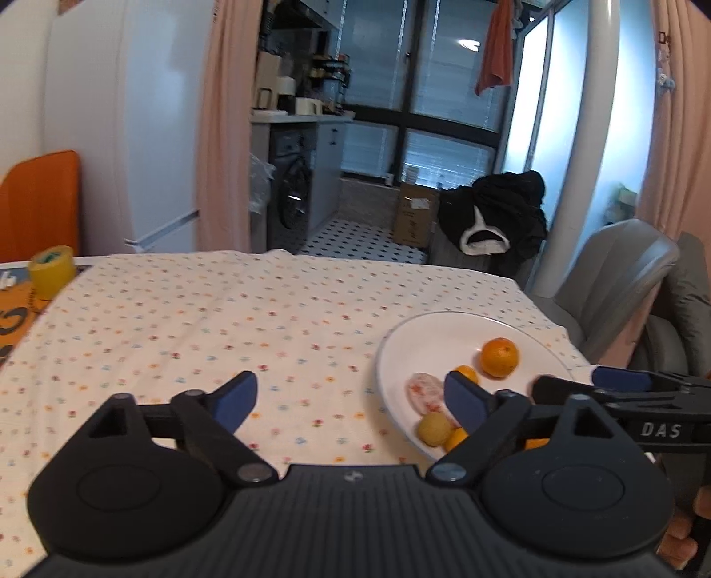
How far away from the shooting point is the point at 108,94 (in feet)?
1.913

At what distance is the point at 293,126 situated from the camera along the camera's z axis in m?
1.575

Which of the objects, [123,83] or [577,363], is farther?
[123,83]

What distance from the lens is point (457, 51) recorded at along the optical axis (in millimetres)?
1999

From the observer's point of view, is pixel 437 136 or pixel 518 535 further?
pixel 437 136

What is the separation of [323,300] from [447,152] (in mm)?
2536

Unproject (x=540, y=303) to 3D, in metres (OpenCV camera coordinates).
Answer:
(0.717, 0.022, 1.118)

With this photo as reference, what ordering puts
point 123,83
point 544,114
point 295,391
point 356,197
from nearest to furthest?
point 295,391 < point 123,83 < point 544,114 < point 356,197

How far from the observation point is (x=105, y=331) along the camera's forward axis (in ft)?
0.965

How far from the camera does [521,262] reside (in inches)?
43.60

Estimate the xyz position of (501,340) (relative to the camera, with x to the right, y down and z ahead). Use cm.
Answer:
(15.1, 4.4, 31.0)

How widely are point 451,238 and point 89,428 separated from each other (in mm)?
1200

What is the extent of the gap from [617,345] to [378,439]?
3.824 feet

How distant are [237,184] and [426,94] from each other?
1930 millimetres

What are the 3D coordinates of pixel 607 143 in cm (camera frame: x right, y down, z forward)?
(93.1, -56.2, 83.9)

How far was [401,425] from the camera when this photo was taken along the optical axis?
217mm

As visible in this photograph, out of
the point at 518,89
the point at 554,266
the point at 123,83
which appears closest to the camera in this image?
the point at 123,83

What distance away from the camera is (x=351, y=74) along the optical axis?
2.345 metres

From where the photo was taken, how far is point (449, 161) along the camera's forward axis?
251.4cm

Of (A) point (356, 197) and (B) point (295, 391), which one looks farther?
(A) point (356, 197)

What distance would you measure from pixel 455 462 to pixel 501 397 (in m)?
0.043

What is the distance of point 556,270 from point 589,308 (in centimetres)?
22.2

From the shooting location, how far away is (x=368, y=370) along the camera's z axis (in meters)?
0.311
